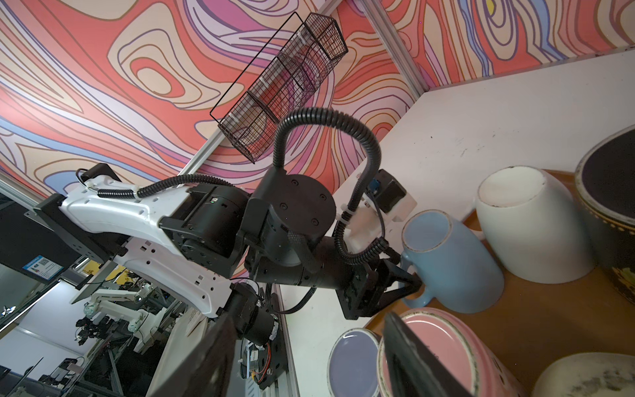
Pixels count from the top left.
From fingertips to the light blue mug near (459,272), what's the distance?
Answer:
22.0 cm
How long is a straight line from the fingertips to the handle near (422,301)?
Answer:
27.0 cm
Distance the end effector must still advance to draw even with the small white mug near (532,226)?
Answer:
10.1 cm
How far forward is the pink mug near (453,342), measured from the fingertips along where the gripper points?
Answer:
3.7 cm
